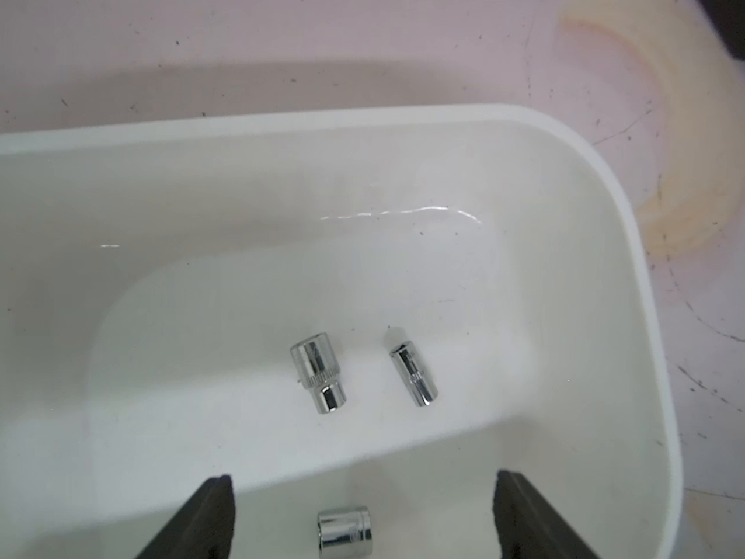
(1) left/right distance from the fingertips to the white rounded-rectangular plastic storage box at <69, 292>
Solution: Around 11.2 centimeters left.
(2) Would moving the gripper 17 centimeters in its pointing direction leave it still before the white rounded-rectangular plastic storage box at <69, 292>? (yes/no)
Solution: no
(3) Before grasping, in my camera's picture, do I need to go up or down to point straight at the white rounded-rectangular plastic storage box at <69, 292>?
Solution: I'd say up.
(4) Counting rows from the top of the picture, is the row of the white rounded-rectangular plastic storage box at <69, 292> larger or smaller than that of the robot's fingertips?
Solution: The row number is smaller for the white rounded-rectangular plastic storage box at <69, 292>.
